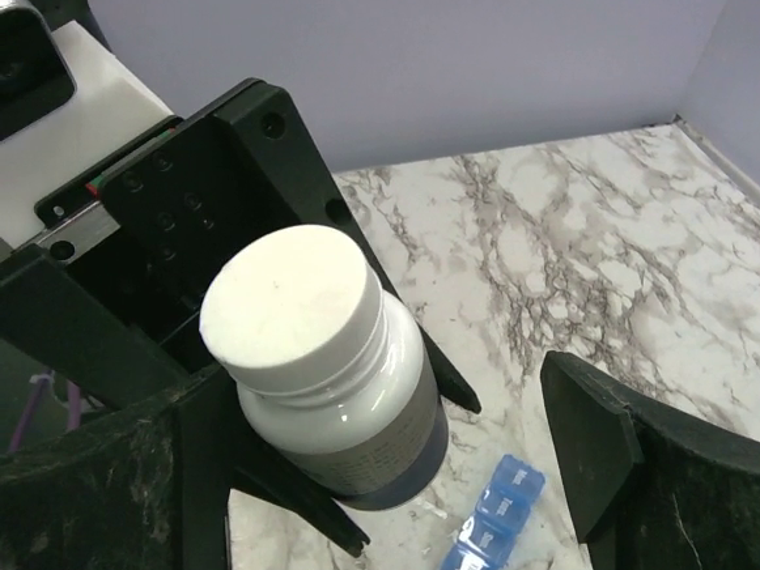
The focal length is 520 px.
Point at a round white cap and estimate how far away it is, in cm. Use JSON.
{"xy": [292, 306], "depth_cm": 10.8}
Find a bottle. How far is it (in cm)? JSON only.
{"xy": [323, 354], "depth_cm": 10.2}
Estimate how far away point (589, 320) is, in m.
0.56
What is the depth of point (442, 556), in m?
0.41
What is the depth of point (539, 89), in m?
0.74
